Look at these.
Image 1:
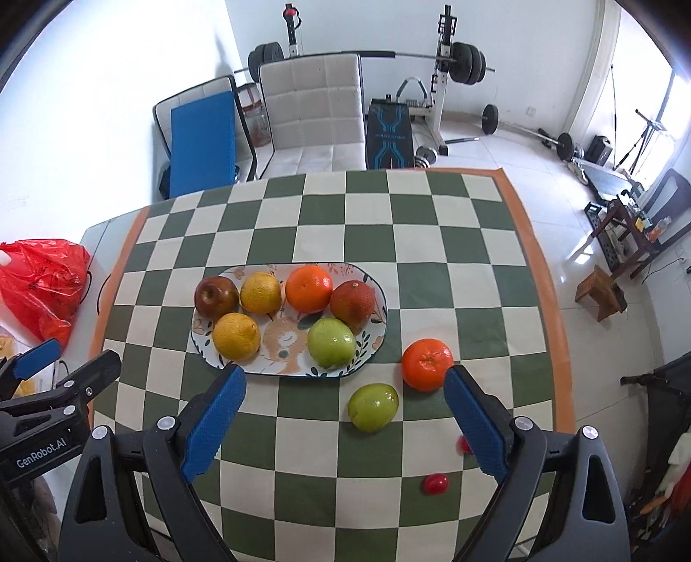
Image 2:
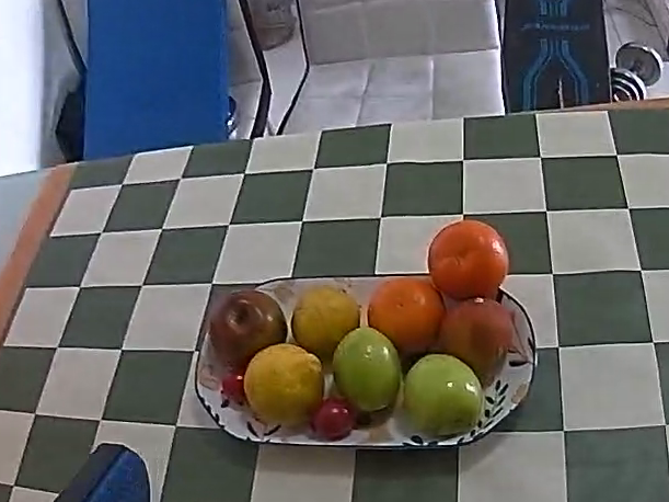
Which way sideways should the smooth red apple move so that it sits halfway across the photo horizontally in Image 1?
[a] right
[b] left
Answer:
a
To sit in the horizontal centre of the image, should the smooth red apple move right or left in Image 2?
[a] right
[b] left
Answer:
b
